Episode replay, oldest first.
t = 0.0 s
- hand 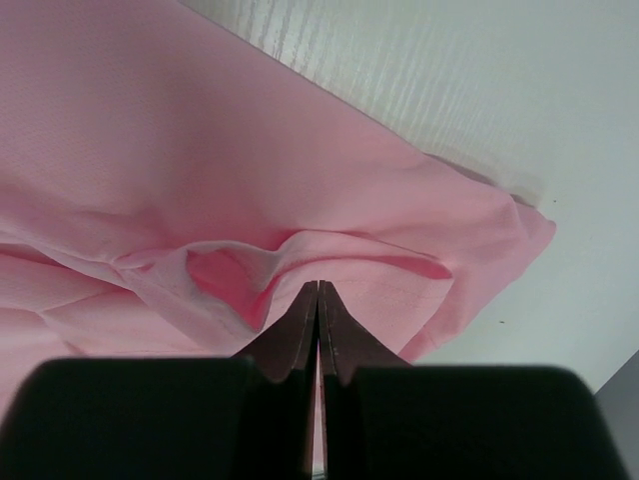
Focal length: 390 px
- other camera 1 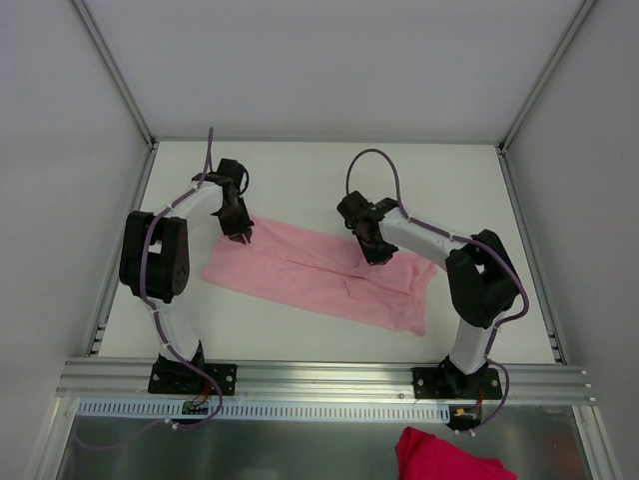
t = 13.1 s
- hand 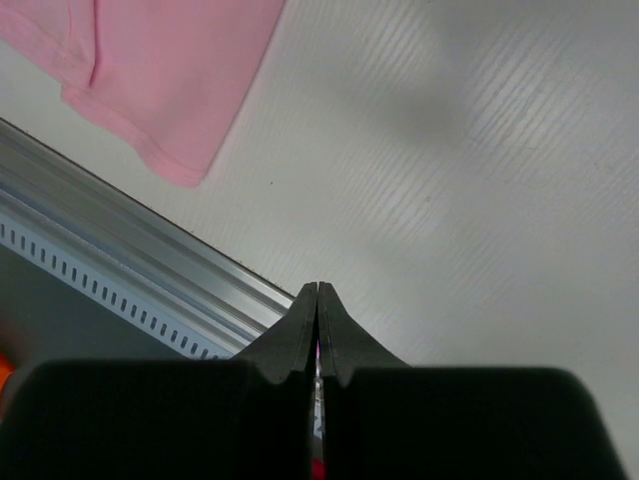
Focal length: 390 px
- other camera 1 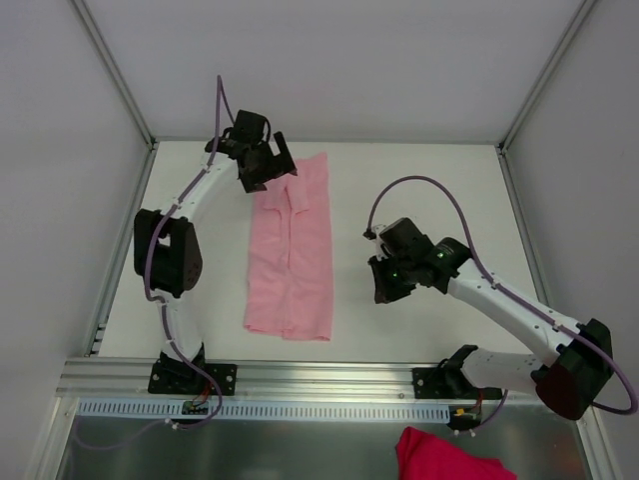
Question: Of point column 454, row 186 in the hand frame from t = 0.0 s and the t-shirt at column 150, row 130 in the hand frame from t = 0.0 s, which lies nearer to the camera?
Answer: the t-shirt at column 150, row 130 in the hand frame from t = 0.0 s

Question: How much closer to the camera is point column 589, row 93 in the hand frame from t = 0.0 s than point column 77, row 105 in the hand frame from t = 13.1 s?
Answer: 77mm

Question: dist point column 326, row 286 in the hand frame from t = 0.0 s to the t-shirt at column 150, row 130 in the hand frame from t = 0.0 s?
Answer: 83mm

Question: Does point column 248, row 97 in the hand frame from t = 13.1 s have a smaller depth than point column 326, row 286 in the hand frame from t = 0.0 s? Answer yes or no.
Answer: no

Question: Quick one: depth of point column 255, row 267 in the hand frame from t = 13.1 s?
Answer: 301mm

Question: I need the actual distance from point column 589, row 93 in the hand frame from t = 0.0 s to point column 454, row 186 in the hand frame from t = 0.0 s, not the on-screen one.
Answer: 85mm

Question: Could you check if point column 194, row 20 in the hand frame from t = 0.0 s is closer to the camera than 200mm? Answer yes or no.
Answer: yes

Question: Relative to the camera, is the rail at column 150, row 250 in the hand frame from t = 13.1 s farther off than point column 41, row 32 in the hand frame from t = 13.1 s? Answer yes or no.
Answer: yes

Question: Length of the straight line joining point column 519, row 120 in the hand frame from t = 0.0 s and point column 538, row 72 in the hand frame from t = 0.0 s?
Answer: 22mm

